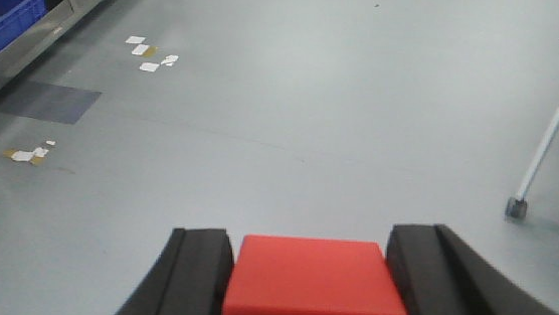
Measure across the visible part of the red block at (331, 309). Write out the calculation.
Real size ≈ 3.5 cm
Edge pixels: (223, 309), (404, 309)
Size in the image = 404 − 223 = 181 px
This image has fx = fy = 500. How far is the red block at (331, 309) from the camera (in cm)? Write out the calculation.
Distance from the camera = focal length × real size / size in the image = 500 × 3.5 / 181 = 9.7 cm
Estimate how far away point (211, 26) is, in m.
1.996
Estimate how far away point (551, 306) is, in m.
1.091
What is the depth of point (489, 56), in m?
1.726
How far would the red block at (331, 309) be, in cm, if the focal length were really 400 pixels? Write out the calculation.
Distance from the camera = focal length × real size / size in the image = 400 × 3.5 / 181 = 7.7 cm
